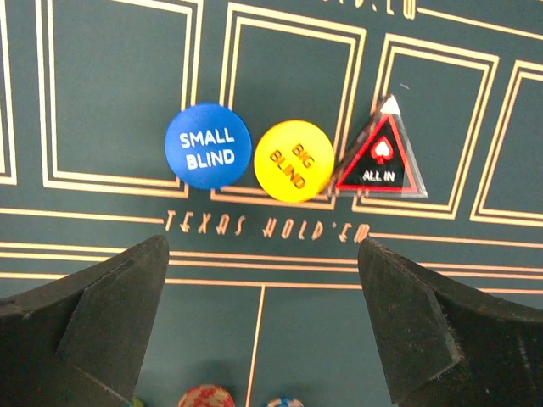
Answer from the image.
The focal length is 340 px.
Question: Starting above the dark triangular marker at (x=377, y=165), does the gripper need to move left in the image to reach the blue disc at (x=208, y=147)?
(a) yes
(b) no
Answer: a

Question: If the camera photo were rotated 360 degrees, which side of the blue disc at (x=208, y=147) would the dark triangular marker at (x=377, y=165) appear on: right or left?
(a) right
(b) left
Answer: a

